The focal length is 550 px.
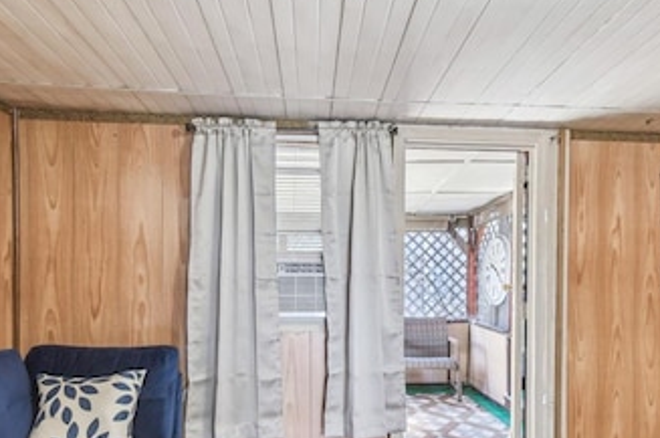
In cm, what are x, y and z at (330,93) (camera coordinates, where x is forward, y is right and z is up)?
(263, 2, 56)

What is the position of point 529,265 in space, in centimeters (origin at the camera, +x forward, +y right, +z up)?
(299, 113, -26)

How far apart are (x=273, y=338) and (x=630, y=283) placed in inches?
79.2

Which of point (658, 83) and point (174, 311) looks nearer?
point (658, 83)

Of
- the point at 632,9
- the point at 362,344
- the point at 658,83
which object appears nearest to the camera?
the point at 632,9

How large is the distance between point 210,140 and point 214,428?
4.79ft

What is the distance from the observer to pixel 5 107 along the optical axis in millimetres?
2951

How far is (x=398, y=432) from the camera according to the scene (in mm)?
2838

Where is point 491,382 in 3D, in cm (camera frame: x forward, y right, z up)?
(518, 160, -161)

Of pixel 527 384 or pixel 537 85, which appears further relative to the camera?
pixel 527 384

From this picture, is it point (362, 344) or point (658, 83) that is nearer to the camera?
point (658, 83)

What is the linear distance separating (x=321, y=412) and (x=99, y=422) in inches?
42.7

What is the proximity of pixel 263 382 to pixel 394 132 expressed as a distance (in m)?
1.48

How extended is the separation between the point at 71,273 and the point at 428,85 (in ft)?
6.56

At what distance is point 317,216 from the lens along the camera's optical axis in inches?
122

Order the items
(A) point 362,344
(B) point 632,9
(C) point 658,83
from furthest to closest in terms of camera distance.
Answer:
(A) point 362,344 → (C) point 658,83 → (B) point 632,9

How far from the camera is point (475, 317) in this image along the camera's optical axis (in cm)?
613

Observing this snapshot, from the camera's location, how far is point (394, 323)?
289cm

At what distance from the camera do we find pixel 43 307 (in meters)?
2.93

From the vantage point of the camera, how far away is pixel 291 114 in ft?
9.71

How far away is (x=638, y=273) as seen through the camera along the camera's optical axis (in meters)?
2.98

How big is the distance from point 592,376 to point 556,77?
1.68 meters

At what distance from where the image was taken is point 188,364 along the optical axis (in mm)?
2830
